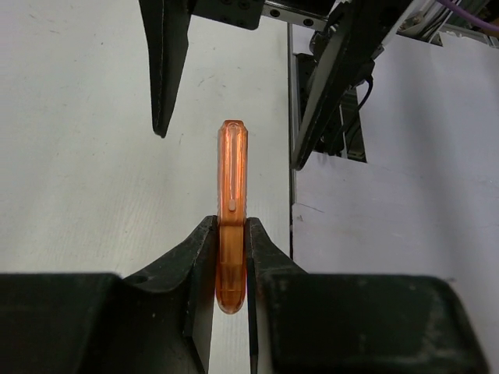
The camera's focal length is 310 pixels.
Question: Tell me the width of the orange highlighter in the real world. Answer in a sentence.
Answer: A grasp on the orange highlighter requires a jaw opening of about 1.2 cm.

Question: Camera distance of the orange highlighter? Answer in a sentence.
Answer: From where the picture was taken, the orange highlighter is about 13.9 cm away.

